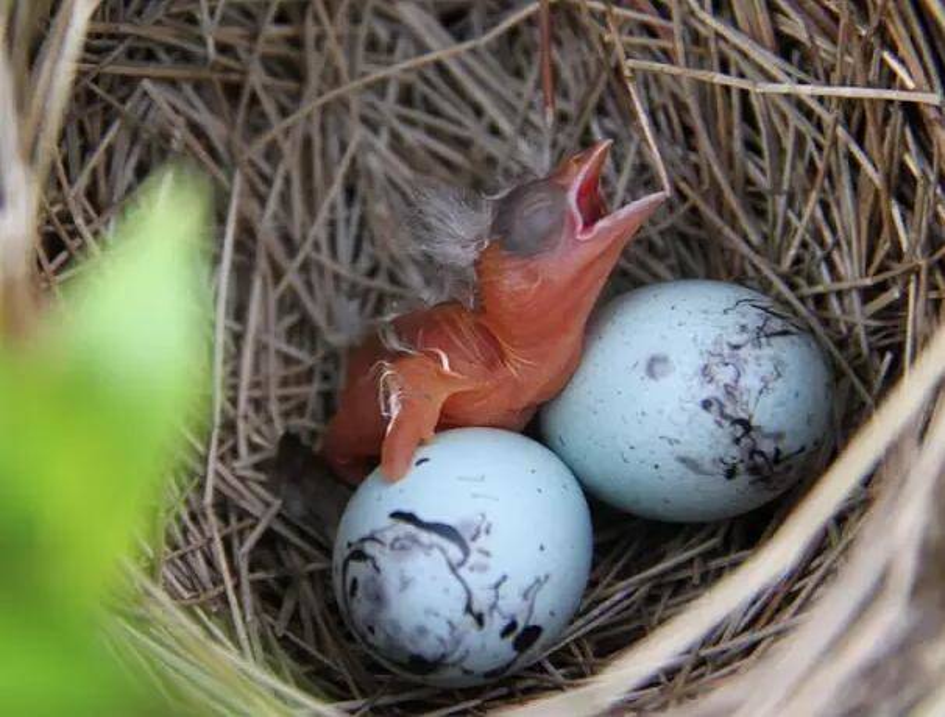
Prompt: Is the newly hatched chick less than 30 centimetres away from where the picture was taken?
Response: Yes

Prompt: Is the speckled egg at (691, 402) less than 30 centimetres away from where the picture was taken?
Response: Yes

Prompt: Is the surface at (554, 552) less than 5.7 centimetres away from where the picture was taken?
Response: No

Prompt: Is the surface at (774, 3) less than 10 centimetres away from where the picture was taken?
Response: No

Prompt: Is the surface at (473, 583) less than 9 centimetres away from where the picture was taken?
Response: No

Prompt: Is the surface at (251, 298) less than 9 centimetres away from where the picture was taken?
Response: No

